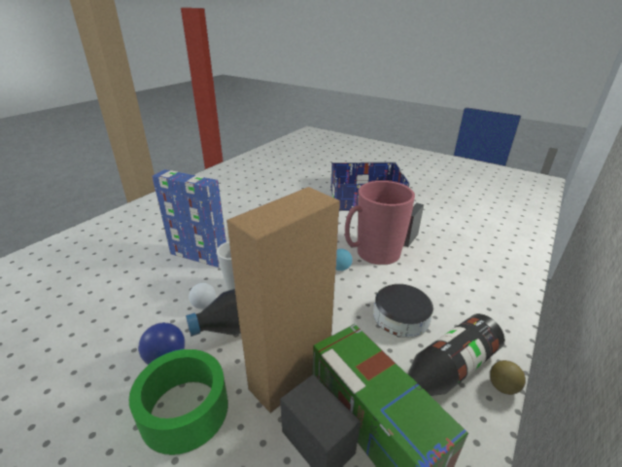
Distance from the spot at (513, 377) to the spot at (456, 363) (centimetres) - 6.9cm
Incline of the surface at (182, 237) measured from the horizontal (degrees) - 90°
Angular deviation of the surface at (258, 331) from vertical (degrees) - 0°
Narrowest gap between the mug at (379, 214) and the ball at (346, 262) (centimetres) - 1.4cm
